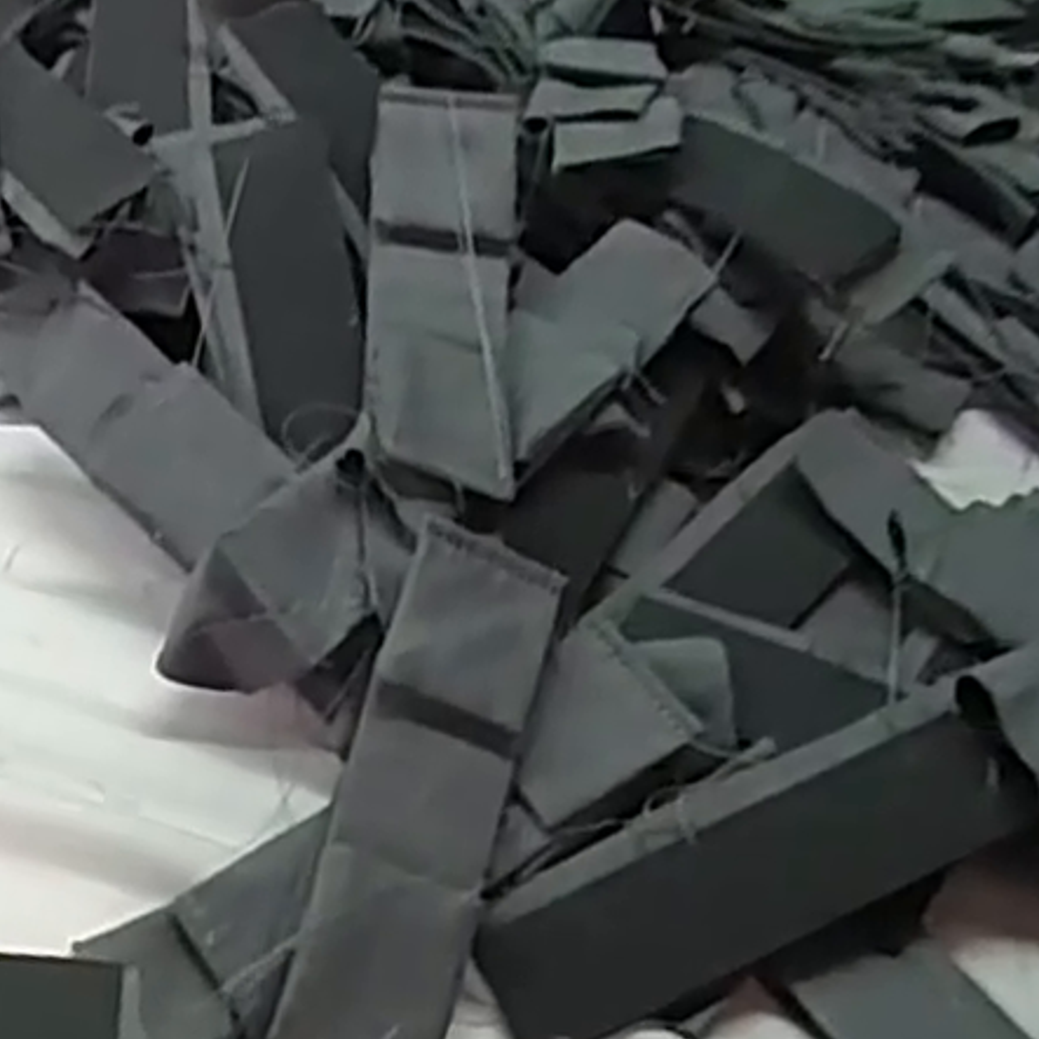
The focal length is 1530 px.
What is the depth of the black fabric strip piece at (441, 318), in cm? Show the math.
Edges: (438, 89), (438, 479)
Physical size ≈ 12.3 cm
Size in pixels = 479 - 89 = 390 px
Distance = focal length · physical size / size in pixels = 1530 · 12.3 / 390 = 48.3 cm
